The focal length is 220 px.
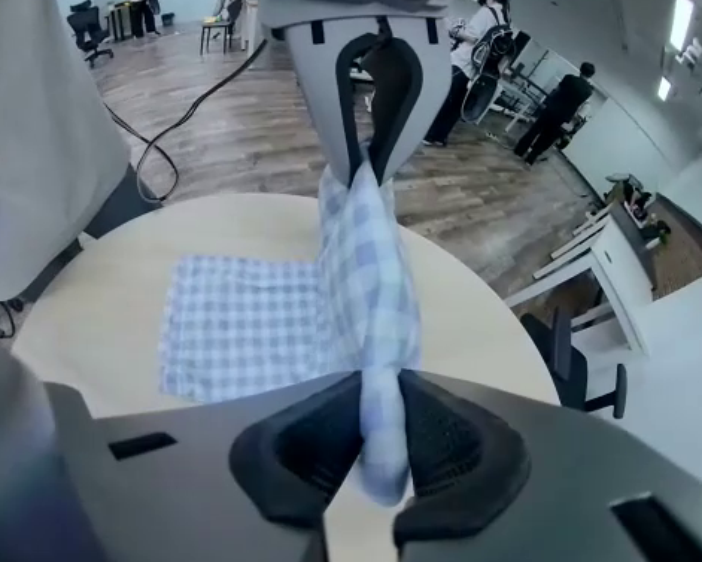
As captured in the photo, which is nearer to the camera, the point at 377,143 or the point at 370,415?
the point at 370,415

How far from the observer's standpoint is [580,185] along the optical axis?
2.963 metres

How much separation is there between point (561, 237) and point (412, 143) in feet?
9.901

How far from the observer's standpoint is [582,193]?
2866mm

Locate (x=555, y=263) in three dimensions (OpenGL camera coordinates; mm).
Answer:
(1599, 109, -1359)

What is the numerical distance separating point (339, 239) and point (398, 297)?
5.4 cm

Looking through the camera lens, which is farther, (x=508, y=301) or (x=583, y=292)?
(x=583, y=292)

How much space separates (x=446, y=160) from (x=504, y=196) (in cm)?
73.6

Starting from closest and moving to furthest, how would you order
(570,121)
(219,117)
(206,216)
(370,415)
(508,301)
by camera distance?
(370,415) → (206,216) → (508,301) → (219,117) → (570,121)

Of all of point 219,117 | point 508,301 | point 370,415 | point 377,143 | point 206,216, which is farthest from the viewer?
point 219,117

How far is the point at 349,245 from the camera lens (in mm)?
136

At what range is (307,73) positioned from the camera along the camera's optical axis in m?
0.092

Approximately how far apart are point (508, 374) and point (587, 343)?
1.414 m

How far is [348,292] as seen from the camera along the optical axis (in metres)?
0.129

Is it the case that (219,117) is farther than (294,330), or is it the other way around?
(219,117)

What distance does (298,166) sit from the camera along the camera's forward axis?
1.403 metres

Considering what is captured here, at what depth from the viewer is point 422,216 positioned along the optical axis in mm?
1473

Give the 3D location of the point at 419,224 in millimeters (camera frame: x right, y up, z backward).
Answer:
(456, 380, -1438)

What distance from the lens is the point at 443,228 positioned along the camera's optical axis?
147.5cm

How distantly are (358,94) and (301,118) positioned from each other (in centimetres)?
93.3

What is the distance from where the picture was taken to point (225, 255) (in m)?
0.308

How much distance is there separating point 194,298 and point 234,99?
226.0 cm

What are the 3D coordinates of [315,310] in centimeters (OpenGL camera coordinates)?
(-4.7, -3.9, -29.9)
